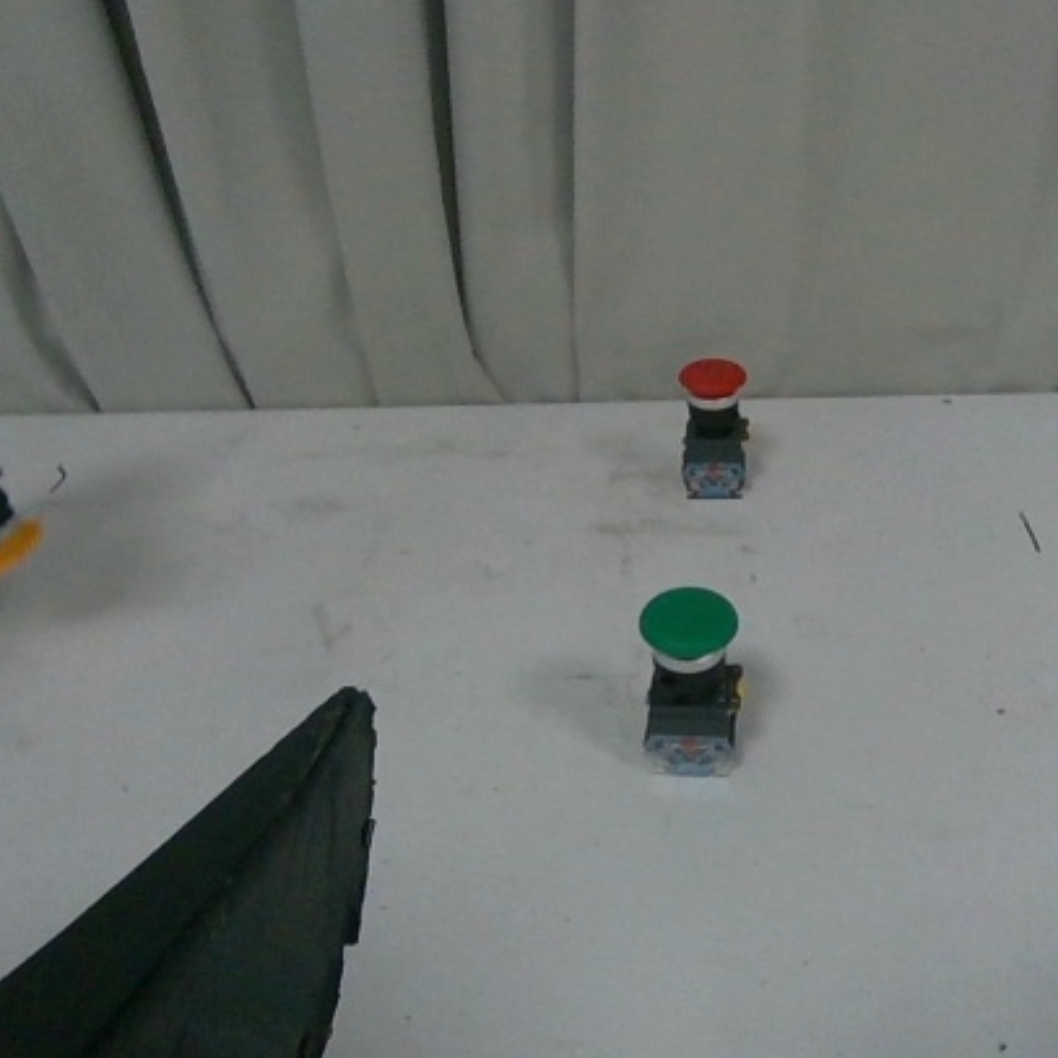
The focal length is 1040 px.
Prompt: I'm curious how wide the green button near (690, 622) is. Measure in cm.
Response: I'd say 3.7 centimeters.

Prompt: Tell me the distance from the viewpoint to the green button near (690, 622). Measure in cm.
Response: Roughly 39.6 centimeters.

